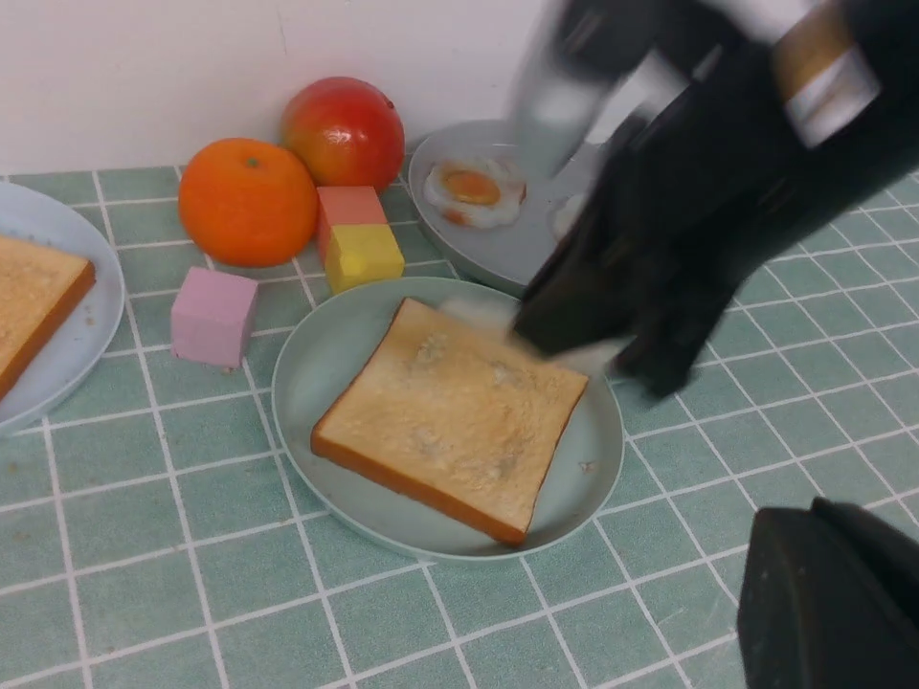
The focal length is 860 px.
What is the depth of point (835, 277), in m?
0.640
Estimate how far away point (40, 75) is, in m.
0.480
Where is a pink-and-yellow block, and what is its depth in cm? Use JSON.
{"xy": [357, 238], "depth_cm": 49.2}
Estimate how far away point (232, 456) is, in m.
0.412
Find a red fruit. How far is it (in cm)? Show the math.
Pixel: (343, 132)
Edges: (280, 126), (404, 138)
Size in the image = √((404 - 280)² + (138 - 126)²) = 125 px
Physical size ≈ 7.6 cm
Distance from the camera = focal length · physical size / size in the image = 860 · 7.6 / 125 = 52.3 cm
